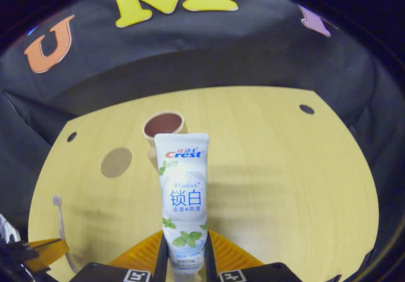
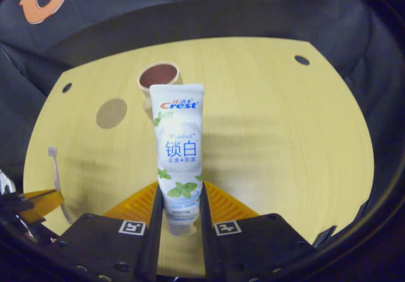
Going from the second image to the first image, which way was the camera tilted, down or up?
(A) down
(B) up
B
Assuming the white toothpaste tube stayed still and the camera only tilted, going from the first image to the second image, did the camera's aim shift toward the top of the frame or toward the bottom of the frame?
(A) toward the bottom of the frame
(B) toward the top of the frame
A
